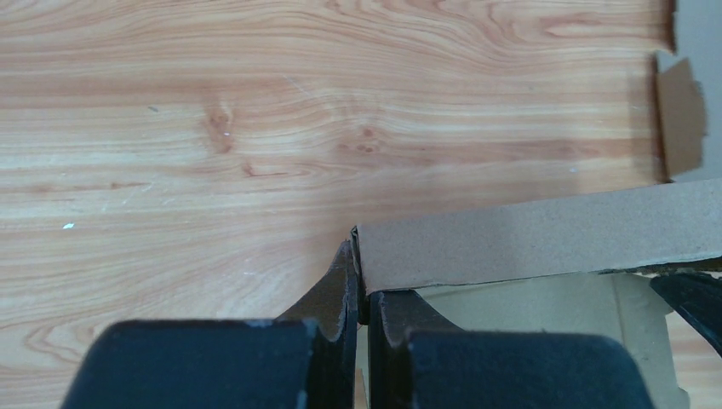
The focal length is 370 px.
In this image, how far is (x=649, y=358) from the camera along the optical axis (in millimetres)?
170

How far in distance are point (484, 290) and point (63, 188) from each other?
0.239 meters

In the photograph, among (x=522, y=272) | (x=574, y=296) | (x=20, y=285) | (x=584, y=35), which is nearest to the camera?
(x=522, y=272)

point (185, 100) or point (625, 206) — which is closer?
point (625, 206)

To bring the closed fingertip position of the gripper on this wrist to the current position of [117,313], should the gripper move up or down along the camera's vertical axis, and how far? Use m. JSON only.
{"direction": "down", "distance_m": 0.042}

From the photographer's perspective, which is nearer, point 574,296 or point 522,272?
point 522,272

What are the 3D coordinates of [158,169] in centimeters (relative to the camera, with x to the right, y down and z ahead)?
(-12.4, -2.3, 21.7)

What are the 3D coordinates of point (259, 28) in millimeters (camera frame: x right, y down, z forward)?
(-71, -117, 238)

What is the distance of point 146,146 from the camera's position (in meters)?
0.218

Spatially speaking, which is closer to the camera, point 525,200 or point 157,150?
point 157,150

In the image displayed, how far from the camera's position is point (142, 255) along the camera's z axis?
0.209m

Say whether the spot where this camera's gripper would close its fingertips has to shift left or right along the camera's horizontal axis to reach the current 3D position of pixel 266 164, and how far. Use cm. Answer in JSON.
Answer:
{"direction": "left", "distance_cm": 6.1}

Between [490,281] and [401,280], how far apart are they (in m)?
0.023

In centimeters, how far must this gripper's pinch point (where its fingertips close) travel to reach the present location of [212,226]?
11.3

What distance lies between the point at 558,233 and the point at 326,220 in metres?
0.148

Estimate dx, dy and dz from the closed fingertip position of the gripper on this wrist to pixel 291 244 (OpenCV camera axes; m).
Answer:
(-0.044, 0.004, 0.072)

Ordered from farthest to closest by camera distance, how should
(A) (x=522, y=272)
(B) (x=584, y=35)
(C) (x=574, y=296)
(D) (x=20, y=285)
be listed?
(B) (x=584, y=35) > (D) (x=20, y=285) > (C) (x=574, y=296) > (A) (x=522, y=272)

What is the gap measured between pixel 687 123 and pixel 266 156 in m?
0.272

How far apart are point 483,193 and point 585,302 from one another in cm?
9.1

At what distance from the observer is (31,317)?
197 millimetres

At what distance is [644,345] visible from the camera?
17.0 cm

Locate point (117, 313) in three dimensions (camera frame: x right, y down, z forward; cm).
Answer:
(-13.9, 5.9, 20.3)

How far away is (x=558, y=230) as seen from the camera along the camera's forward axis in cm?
10.0

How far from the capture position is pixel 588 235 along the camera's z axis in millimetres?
99

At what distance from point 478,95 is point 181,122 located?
194 millimetres

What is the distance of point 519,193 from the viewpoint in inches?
9.71

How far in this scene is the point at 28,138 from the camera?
0.210 meters
